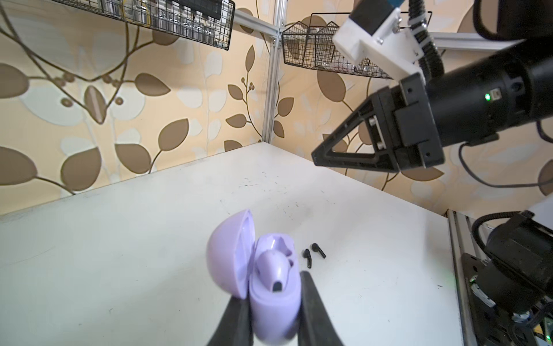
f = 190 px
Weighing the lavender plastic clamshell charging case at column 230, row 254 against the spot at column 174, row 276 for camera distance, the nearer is the lavender plastic clamshell charging case at column 230, row 254.
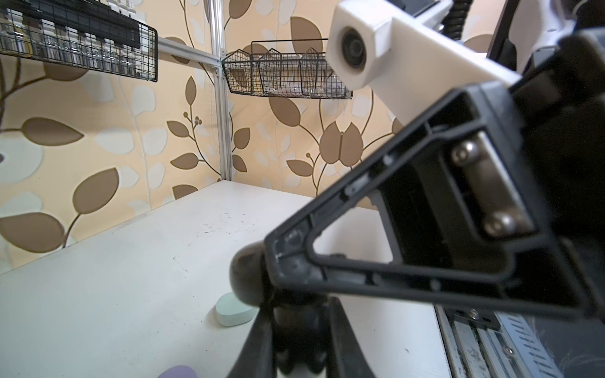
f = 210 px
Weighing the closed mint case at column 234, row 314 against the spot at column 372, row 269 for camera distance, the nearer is the spot at column 372, row 269.
